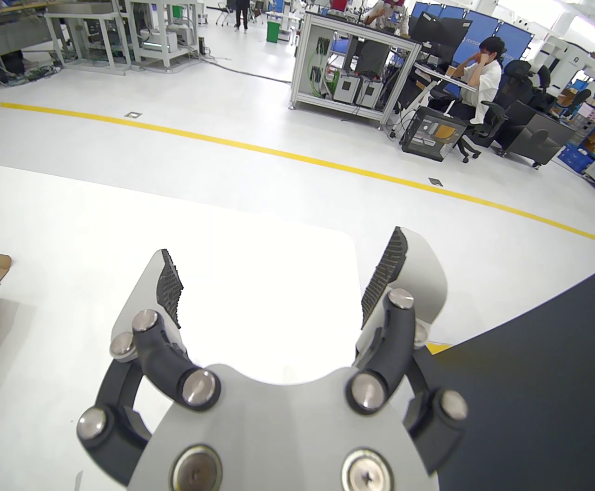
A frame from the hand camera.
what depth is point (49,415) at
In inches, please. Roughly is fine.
8 inches.
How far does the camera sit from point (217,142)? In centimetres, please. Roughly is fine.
191 centimetres.
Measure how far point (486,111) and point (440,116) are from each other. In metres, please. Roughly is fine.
0.76 metres.
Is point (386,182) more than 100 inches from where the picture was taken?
No.
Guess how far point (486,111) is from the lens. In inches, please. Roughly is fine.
91 inches.
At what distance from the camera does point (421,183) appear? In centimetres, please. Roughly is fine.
199 centimetres.
